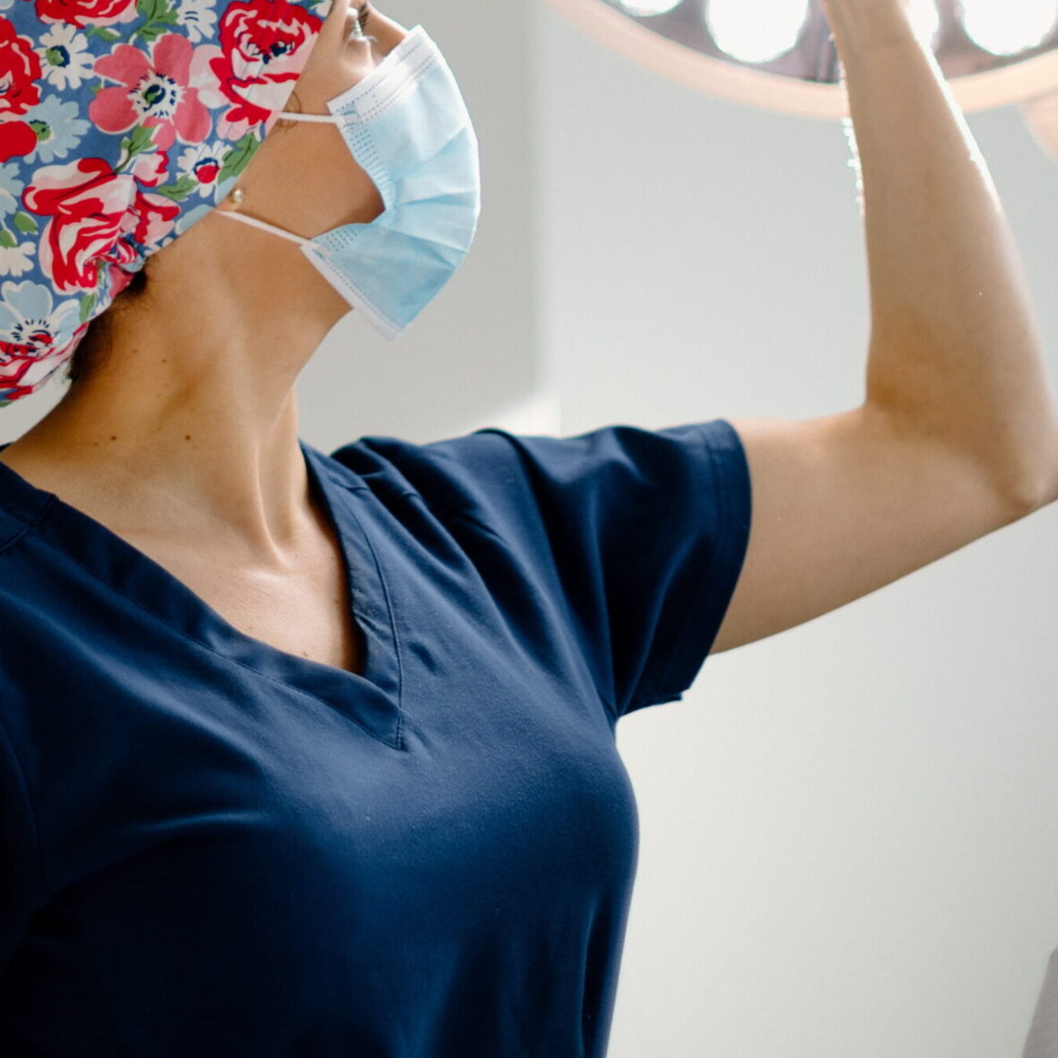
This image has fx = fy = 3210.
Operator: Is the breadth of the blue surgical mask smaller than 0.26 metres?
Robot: yep
